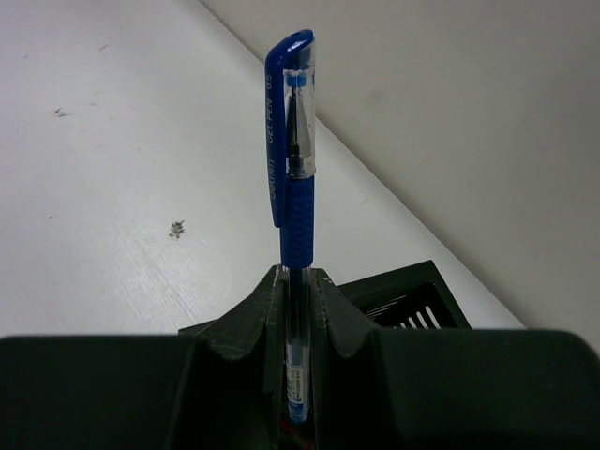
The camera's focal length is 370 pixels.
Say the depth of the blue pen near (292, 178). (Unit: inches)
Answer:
The camera is 4.2 inches from the blue pen near (292, 178).
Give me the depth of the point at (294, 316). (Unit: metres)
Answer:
About 0.128 metres from the camera.
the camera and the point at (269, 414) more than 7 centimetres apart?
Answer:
yes
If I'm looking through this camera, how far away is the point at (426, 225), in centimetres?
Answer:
Looks like 47.5 centimetres.
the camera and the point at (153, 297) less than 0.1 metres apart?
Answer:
no
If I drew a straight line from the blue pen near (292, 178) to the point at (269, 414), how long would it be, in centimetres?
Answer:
That's roughly 6.2 centimetres.
